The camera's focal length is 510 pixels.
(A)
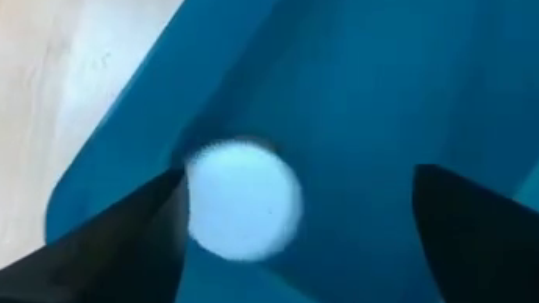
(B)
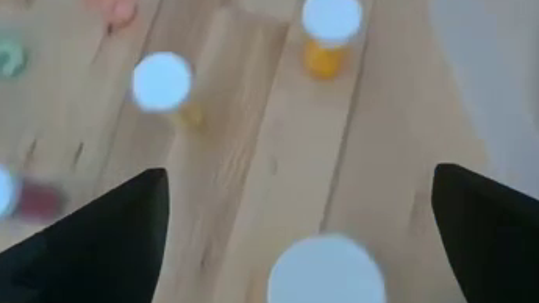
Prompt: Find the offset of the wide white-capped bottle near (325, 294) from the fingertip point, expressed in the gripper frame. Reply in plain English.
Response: Estimate: 1.8 centimeters right, 7.8 centimeters down and 5.7 centimeters forward.

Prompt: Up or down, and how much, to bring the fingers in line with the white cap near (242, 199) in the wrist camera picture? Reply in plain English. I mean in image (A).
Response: 0.5 centimeters down in the wrist view.

